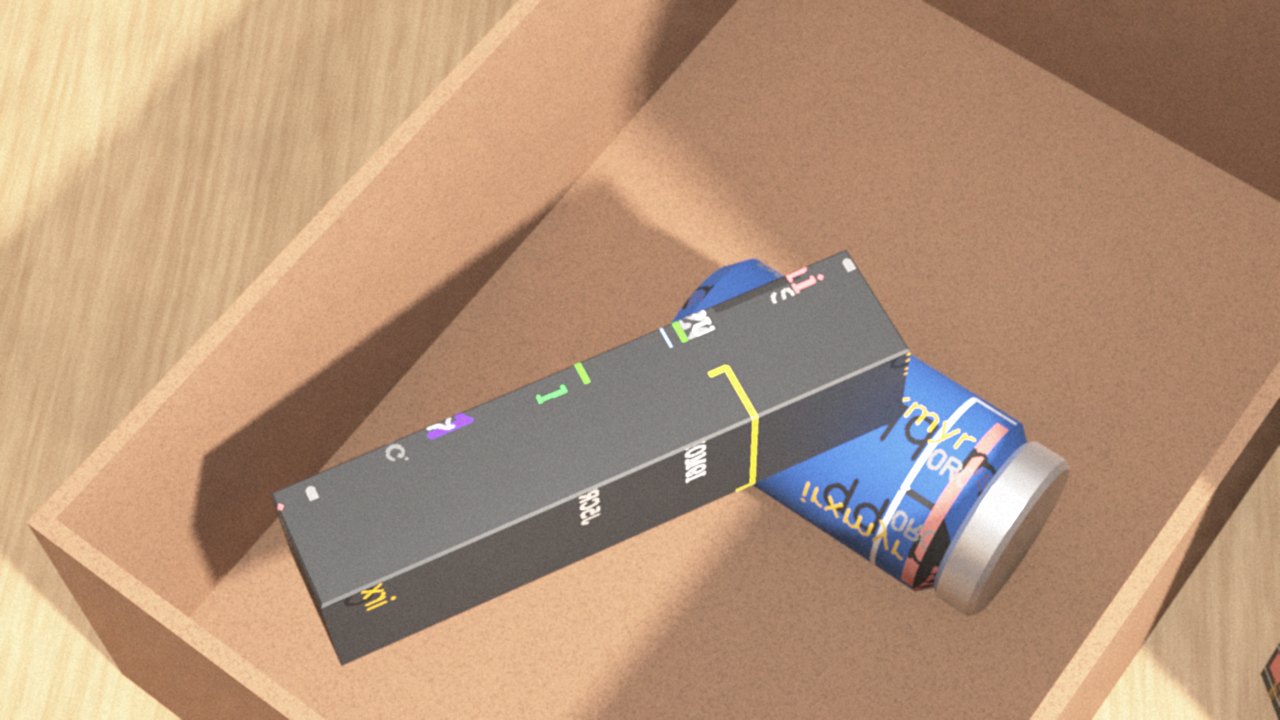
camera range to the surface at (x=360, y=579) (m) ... 0.638
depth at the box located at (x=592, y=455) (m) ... 0.656
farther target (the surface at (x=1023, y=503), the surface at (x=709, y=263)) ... surface at (x=709, y=263)
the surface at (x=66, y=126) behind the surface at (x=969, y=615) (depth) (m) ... 0.124
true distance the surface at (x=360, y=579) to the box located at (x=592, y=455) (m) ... 0.074
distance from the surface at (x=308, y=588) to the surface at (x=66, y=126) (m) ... 0.262
